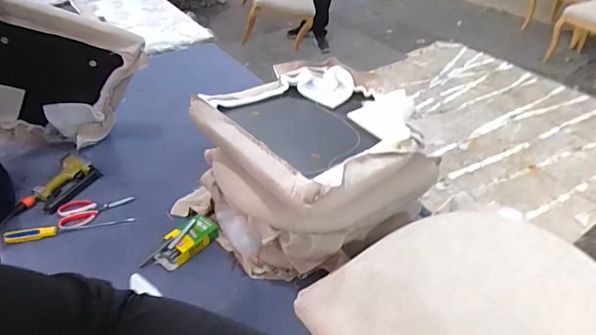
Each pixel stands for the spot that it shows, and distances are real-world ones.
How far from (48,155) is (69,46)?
36.5 centimetres

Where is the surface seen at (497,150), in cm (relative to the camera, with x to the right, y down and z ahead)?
(126.9, -10.6, 270.8)

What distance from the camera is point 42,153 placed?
1.379 meters

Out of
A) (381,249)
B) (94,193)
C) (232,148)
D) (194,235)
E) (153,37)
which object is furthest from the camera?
(153,37)

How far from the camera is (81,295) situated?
1.172ft

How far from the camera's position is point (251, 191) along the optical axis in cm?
91.5

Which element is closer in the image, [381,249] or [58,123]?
[381,249]

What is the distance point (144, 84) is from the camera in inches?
67.34

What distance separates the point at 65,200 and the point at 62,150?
26.1cm

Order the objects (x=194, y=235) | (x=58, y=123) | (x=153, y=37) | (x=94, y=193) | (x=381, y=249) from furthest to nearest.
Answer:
(x=153, y=37)
(x=58, y=123)
(x=94, y=193)
(x=194, y=235)
(x=381, y=249)

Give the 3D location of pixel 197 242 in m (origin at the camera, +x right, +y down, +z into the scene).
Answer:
(-0.248, 0.184, 1.051)

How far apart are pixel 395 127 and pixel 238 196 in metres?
0.391

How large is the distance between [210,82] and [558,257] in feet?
4.322

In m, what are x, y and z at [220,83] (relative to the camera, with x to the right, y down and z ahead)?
(-0.311, -0.340, 1.722)

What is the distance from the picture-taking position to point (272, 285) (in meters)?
0.979

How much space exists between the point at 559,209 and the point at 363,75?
175.1cm

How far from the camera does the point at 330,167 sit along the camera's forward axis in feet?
2.816

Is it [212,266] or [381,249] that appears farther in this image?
[212,266]

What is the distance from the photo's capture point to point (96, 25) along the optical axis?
1239 mm

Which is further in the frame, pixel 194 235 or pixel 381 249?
pixel 194 235

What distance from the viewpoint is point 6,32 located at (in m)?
1.145

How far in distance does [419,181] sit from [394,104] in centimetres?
19.6

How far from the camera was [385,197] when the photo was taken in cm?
95.8
